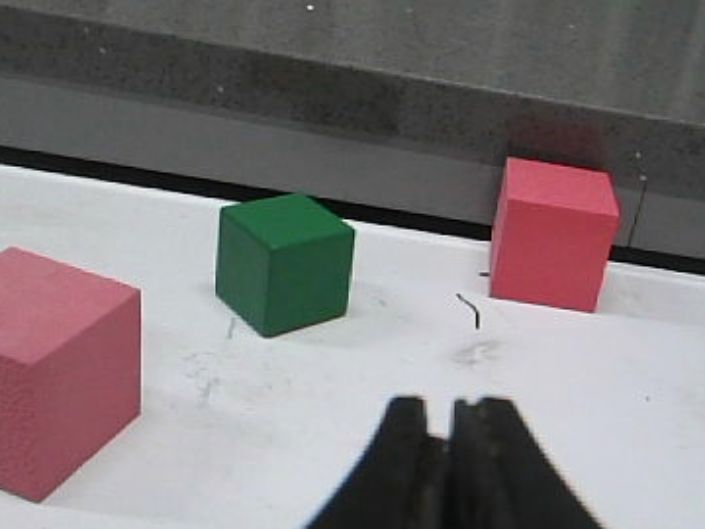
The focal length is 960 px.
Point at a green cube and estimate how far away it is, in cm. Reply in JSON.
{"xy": [284, 251], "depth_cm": 43.8}
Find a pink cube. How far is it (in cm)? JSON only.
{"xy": [18, 355], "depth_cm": 31.8}
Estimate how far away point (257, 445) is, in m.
0.386
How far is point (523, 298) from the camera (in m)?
0.524
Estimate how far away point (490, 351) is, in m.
0.475
